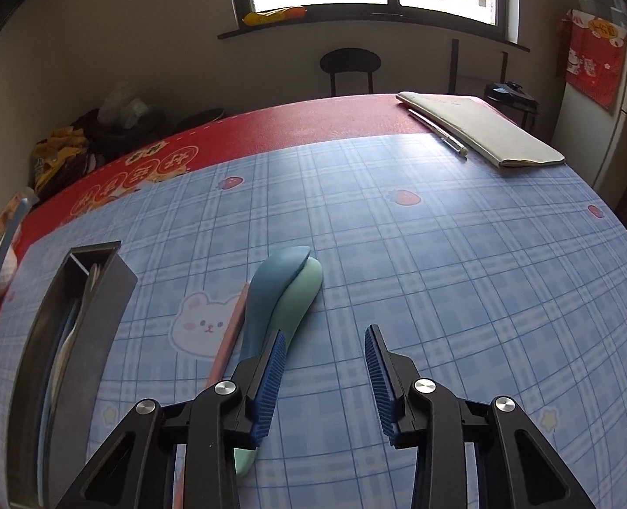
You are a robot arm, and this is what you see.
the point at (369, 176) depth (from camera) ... 25.6 cm
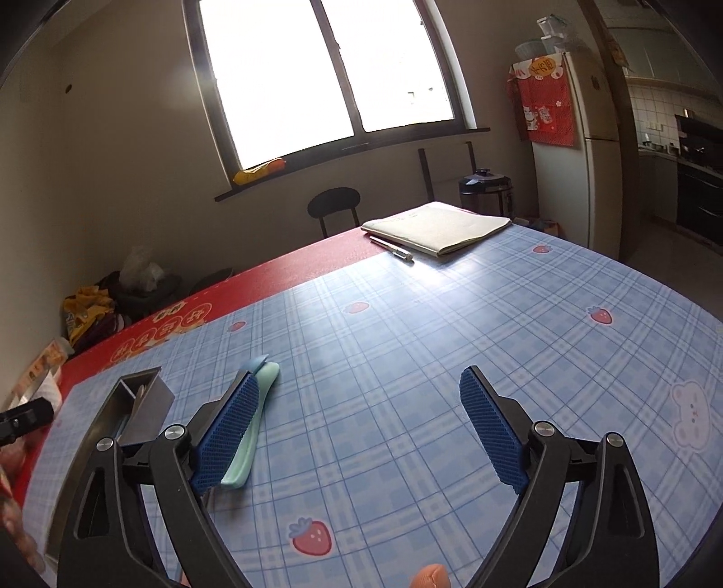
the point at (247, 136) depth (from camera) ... 116.8 cm
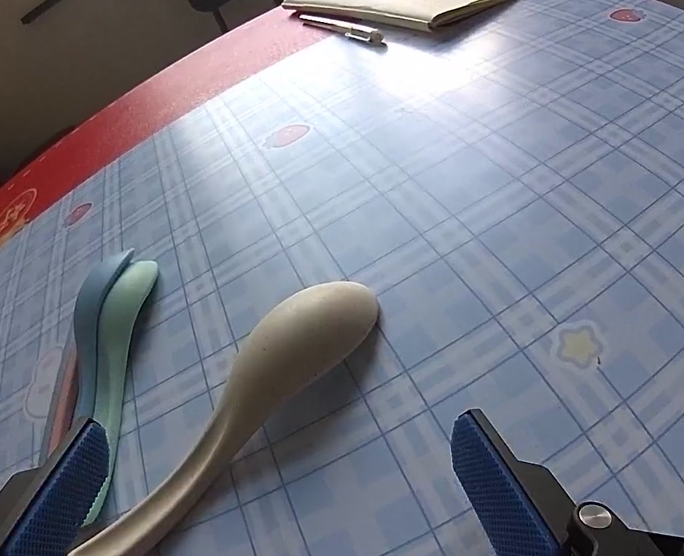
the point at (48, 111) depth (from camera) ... 102.8 cm
